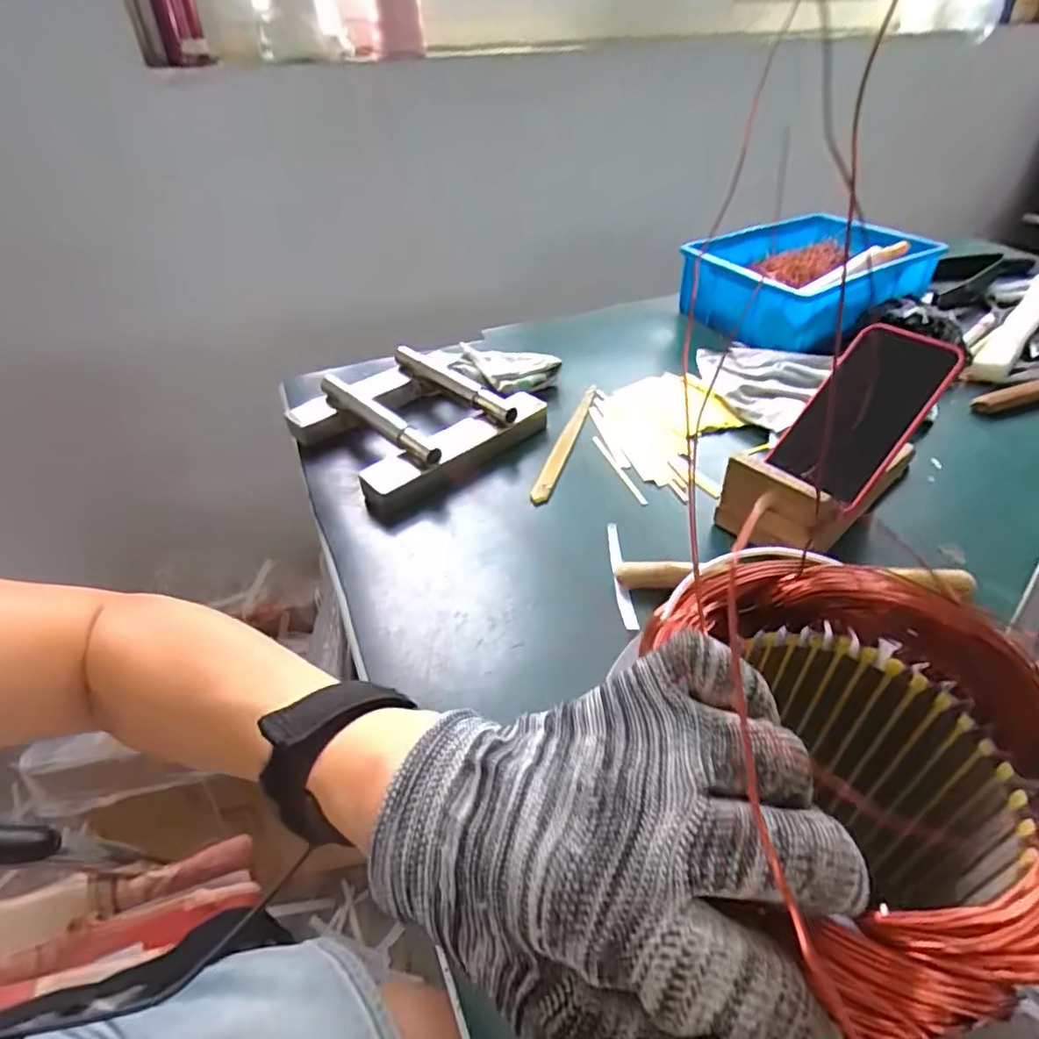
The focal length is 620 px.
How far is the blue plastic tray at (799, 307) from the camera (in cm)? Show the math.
Endpoints: (679, 250), (946, 250)
Actual size ≈ 35.5 cm
Apparent size = 946 − 679 = 267 px
Distance from the camera = focal length × actual size ÷ apparent size = 620 × 35.5 ÷ 267 = 82.4 cm
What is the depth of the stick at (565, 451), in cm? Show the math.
Endpoints: (594, 385), (534, 505)
Actual size ≈ 13.4 cm
Apparent size = √((594 − 534)² + (505 − 385)²) = 134 px
Distance from the camera = focal length × actual size ÷ apparent size = 620 × 13.4 ÷ 134 = 62.0 cm
